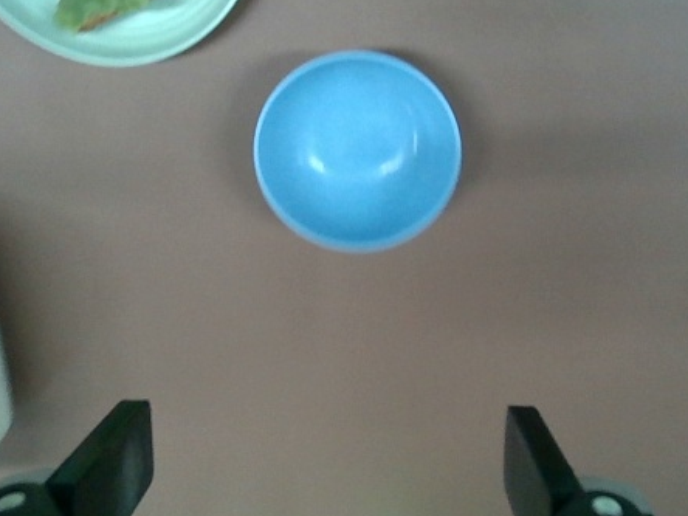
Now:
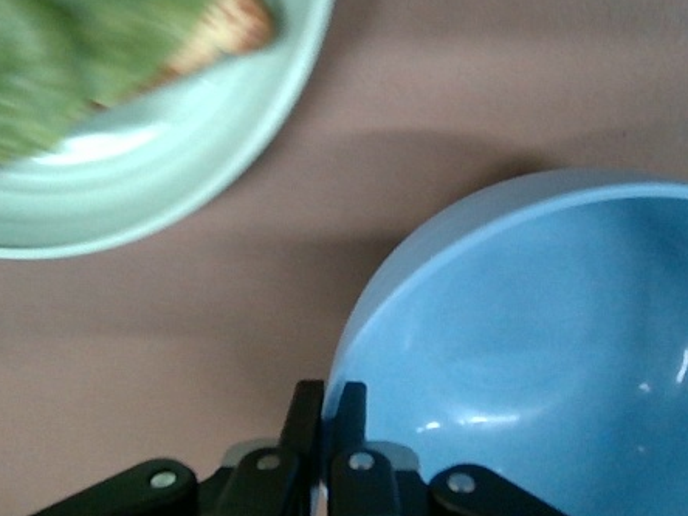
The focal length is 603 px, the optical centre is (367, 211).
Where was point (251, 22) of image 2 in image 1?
out of view
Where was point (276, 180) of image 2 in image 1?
[237, 36]
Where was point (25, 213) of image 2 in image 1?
[118, 47]
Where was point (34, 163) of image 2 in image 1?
[123, 25]
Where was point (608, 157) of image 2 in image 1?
[393, 25]
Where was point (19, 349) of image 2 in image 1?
[103, 132]
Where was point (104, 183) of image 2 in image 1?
[156, 34]
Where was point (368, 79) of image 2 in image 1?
out of view
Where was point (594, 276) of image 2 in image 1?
[387, 81]
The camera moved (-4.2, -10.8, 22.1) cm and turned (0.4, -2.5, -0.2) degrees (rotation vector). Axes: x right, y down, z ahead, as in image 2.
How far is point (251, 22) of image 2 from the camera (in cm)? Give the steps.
Match in image 1: out of view, so can't triangulate
Depth by eye ~ 15.4 cm
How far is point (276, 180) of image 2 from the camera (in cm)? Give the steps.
Match in image 1: (237, 36)
Lens distortion: small
Without the rotation = (237, 36) rotated by (-0.4, 2.5, 0.2) degrees = (265, 42)
Disparity in y = 42 - 180 = -138 px
Pixels from centre = 42 - 211 = -169 px
Depth = (focal length * move down - pixels from centre * move ahead) / disparity = (603 * (-10.8) - (-169) * 22.1) / (-138) = (-6512.4 - (-3734.9)) / (-138) = -2777.5 / (-138) = 20.1 cm
